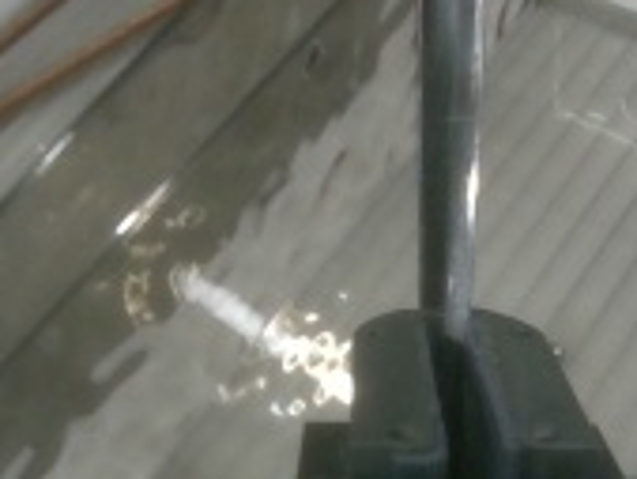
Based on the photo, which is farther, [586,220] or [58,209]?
[586,220]

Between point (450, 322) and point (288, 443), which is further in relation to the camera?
point (288, 443)

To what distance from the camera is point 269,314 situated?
0.797 feet

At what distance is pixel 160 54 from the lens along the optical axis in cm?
20.9

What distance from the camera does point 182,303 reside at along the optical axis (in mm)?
206

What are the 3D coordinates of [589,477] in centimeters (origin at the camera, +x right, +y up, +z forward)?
(2.5, -2.2, 7.3)

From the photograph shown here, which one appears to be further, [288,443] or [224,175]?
[288,443]

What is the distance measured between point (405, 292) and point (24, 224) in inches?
4.19

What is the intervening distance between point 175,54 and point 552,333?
0.124 m

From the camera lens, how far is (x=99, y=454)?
0.204 m

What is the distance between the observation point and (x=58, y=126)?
12.13 inches

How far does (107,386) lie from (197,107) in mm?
76

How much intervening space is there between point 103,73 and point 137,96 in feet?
0.393

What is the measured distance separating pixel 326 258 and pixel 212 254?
0.172 ft

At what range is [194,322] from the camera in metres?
0.213

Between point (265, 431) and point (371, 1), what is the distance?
11.8 cm

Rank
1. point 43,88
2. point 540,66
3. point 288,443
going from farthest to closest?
point 43,88
point 540,66
point 288,443

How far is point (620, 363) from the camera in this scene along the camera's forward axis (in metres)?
0.216

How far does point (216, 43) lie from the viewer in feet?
0.724

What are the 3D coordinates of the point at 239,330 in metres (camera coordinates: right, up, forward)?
(-0.022, -0.026, 0.234)

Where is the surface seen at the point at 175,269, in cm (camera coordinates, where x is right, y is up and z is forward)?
(-3.4, -0.8, 19.7)

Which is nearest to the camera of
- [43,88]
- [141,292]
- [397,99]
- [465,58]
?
[465,58]

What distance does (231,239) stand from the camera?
0.211m
